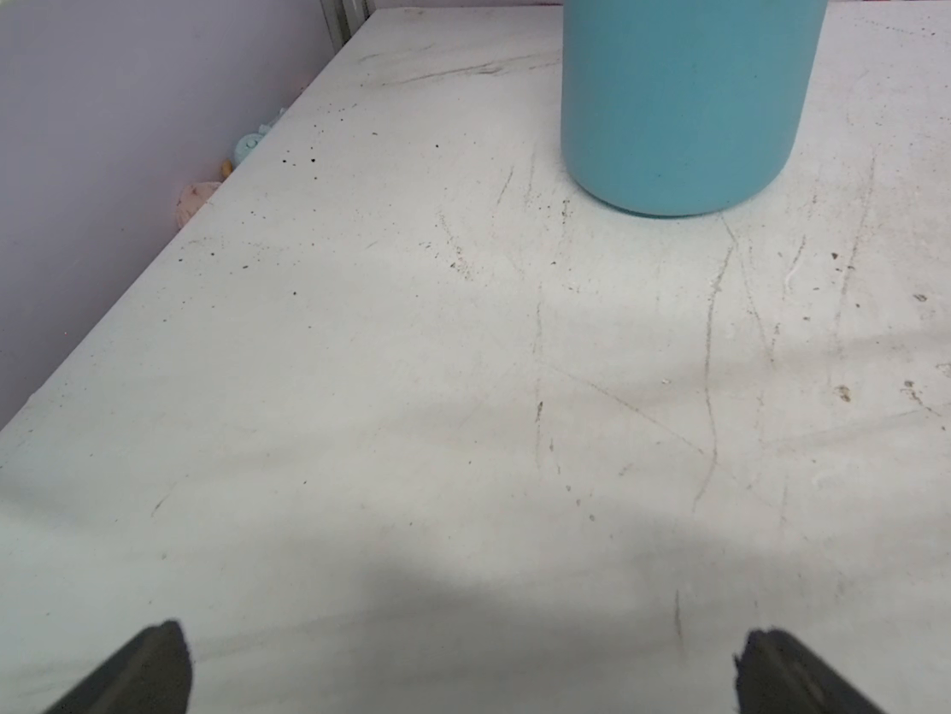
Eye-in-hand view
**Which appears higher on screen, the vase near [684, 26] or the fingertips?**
the vase near [684, 26]

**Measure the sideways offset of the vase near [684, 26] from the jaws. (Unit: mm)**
71 mm right

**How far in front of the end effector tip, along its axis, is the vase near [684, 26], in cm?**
15.1 cm

